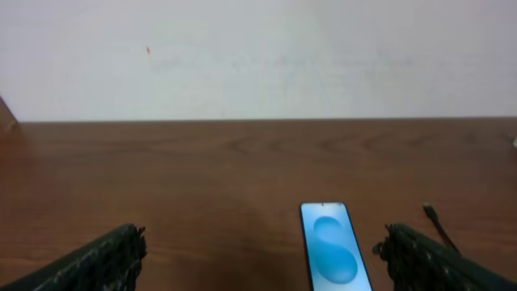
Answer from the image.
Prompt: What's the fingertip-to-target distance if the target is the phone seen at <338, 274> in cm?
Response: 29.0

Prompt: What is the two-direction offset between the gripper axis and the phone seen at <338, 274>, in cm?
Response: right by 9.9; down by 22.3

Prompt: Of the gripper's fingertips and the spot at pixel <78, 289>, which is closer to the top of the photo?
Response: the gripper's fingertips

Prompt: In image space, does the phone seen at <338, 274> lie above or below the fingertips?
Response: below

